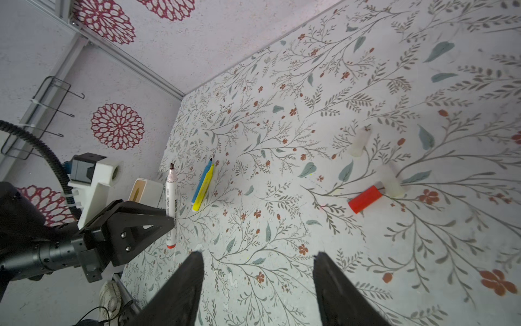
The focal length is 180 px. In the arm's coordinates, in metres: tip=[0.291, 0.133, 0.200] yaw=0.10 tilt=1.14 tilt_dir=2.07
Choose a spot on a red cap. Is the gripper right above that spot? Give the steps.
Red cap: at (368, 197)
Spot straight below the gripper: (357, 265)
Gap right in the picture ≈ 0.034 m
Gap up in the picture ≈ 0.068 m
Picture right, in the arm's axes = (cos(yaw), sin(yaw)) = (cos(0.10), sin(0.10)) = (0.995, 0.100)
Picture up, in the arm's axes = (-sin(yaw), cos(yaw)) = (-0.100, 0.995)
Move = gap right × picture right + gap up × picture up = 0.034 × (0.995, 0.100) + 0.068 × (-0.100, 0.995) = (0.027, 0.071) m
New position = tip + move = (0.291, 0.133) + (0.027, 0.071) = (0.318, 0.204) m
Distance to move = √(0.027² + 0.071²) = 0.076 m
Lined up (within 0.02 m)? 0.076 ≥ 0.02, so no
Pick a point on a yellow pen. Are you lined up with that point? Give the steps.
Yellow pen: at (205, 185)
Spot straight below the gripper: (357, 265)
Gap right in the picture ≈ -0.315 m
Gap up in the picture ≈ 0.176 m
Picture right, in the arm's axes = (cos(yaw), sin(yaw)) = (cos(0.10), sin(0.10)) = (0.995, 0.100)
Picture up, in the arm's axes = (-sin(yaw), cos(yaw)) = (-0.100, 0.995)
Move = gap right × picture right + gap up × picture up = -0.315 × (0.995, 0.100) + 0.176 × (-0.100, 0.995) = (-0.331, 0.144) m
New position = tip + move = (0.291, 0.133) + (-0.331, 0.144) = (-0.040, 0.277) m
Distance to move = √((-0.331)² + 0.144²) = 0.361 m
Lined up (within 0.02 m)? 0.361 ≥ 0.02, so no
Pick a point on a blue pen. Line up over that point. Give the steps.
Blue pen: at (207, 169)
Spot straight below the gripper: (357, 265)
Gap right in the picture ≈ -0.312 m
Gap up in the picture ≈ 0.217 m
Picture right, in the arm's axes = (cos(yaw), sin(yaw)) = (cos(0.10), sin(0.10)) = (0.995, 0.100)
Picture up, in the arm's axes = (-sin(yaw), cos(yaw)) = (-0.100, 0.995)
Move = gap right × picture right + gap up × picture up = -0.312 × (0.995, 0.100) + 0.217 × (-0.100, 0.995) = (-0.332, 0.185) m
New position = tip + move = (0.291, 0.133) + (-0.332, 0.185) = (-0.041, 0.318) m
Distance to move = √((-0.332)² + 0.185²) = 0.380 m
Lined up to begin with (within 0.02 m)? 0.380 ≥ 0.02, so no
